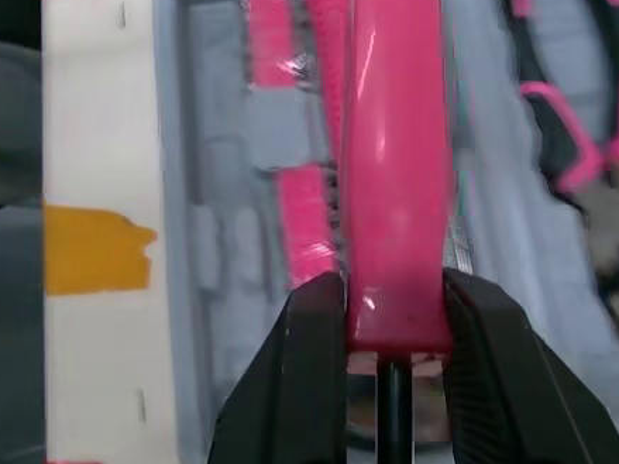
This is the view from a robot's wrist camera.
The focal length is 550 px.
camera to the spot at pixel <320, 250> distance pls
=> 18.8 centimetres
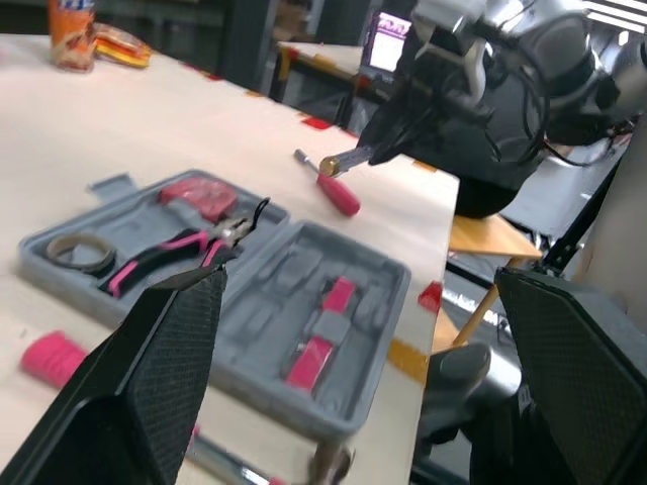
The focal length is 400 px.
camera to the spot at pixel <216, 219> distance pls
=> 36.2 centimetres
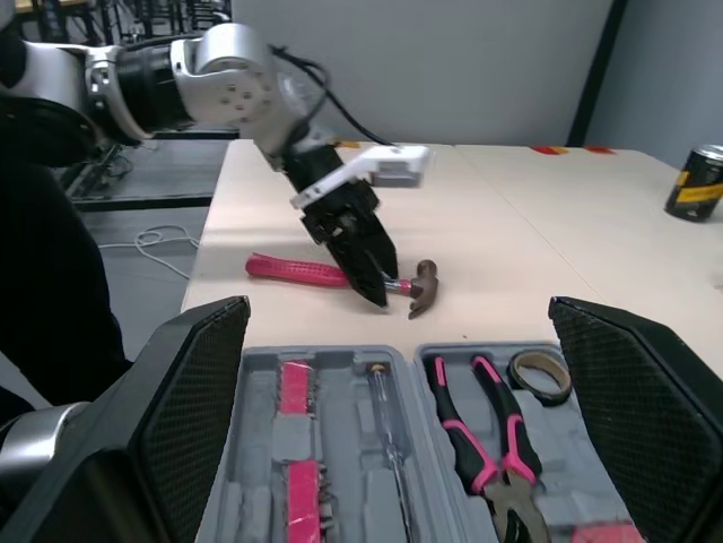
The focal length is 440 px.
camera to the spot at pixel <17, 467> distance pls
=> 28.0 centimetres
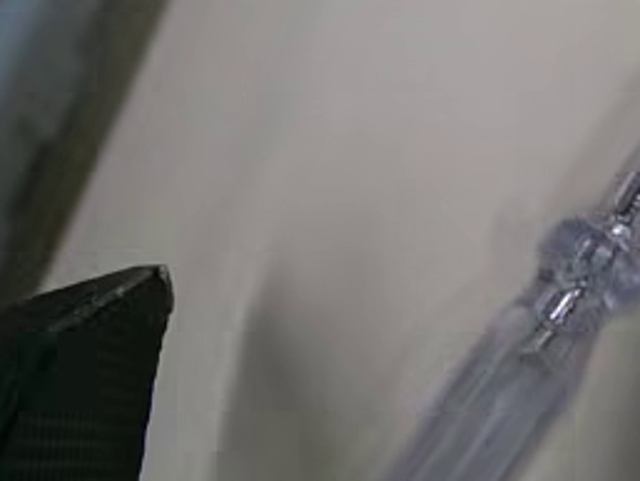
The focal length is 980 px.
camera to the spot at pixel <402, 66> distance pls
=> 12.6 centimetres
